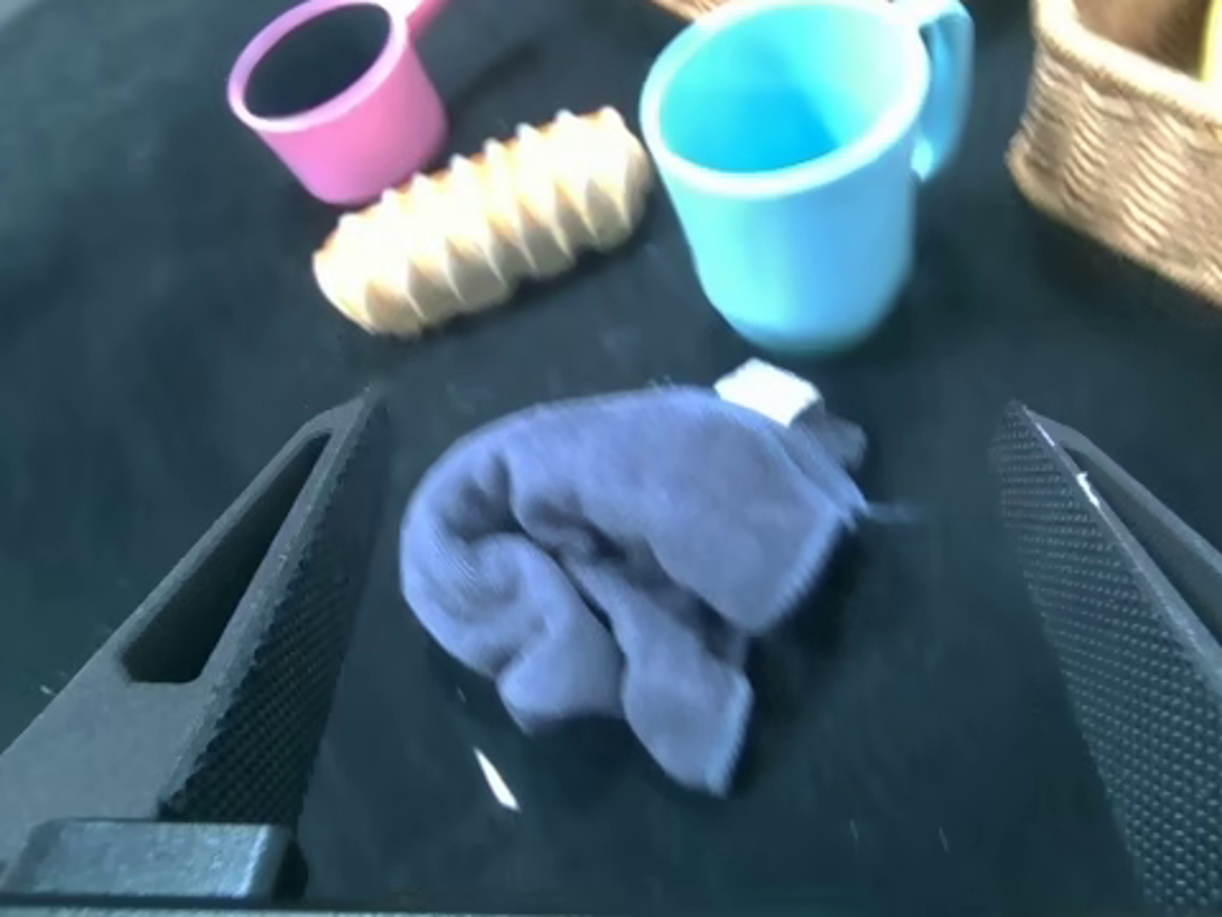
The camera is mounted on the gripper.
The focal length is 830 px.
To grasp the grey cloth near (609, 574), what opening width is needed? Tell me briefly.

The physical width of the grey cloth near (609, 574) comes out to 4.7in.

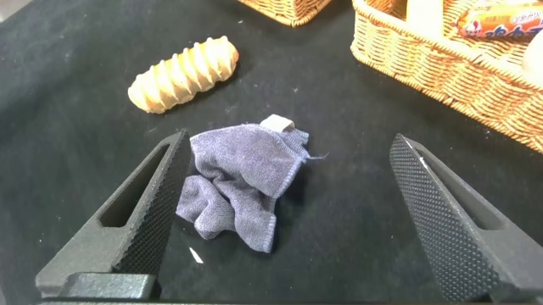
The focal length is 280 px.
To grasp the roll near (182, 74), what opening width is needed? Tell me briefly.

The physical width of the roll near (182, 74) comes out to 2.3in.

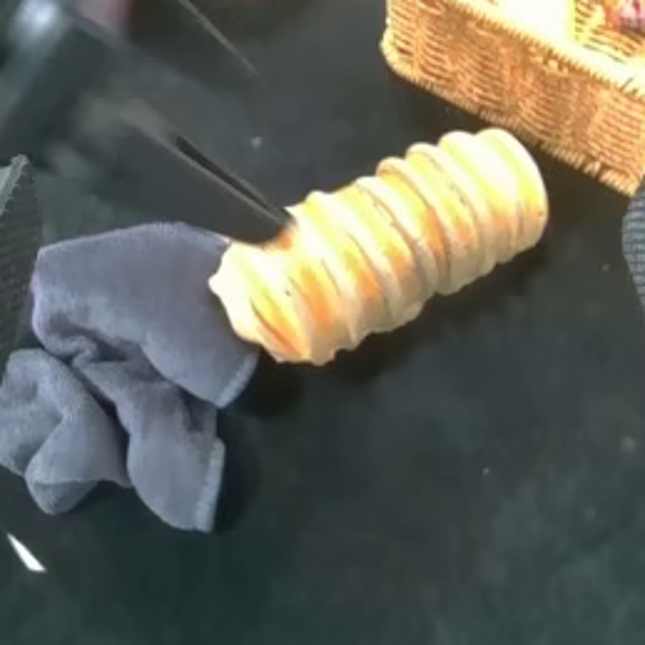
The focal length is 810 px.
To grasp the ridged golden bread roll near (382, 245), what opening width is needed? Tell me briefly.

The physical width of the ridged golden bread roll near (382, 245) comes out to 2.2in.

